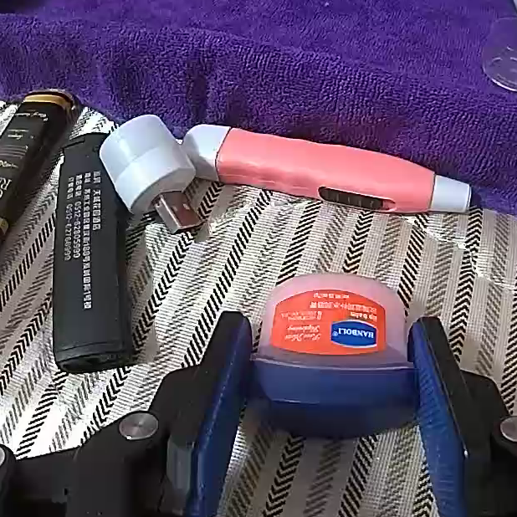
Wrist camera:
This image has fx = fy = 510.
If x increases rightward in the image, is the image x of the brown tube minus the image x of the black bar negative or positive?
negative
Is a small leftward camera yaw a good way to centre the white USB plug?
yes
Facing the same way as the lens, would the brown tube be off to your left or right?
left
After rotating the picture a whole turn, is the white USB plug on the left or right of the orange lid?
left
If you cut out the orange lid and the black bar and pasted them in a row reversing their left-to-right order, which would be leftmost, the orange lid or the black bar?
the orange lid
